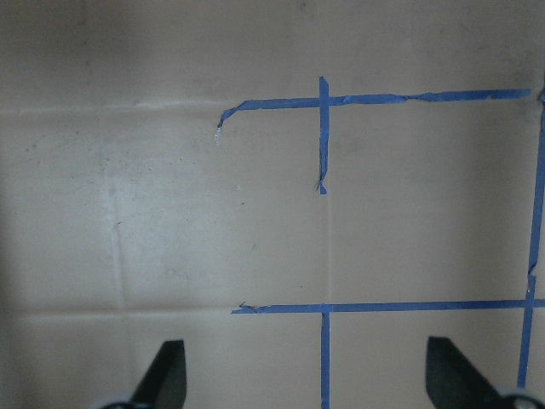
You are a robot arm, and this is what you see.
How far into the scene is the point at 99,66, counting from the camera? Answer in inches. Leave out the unit. 17
Quick one: depth of the point at 278,316? Answer in inches. Leave out the unit. 19
What is the distance between the camera and the point at 520,311? Answer in inches. Leave out the unit. 18
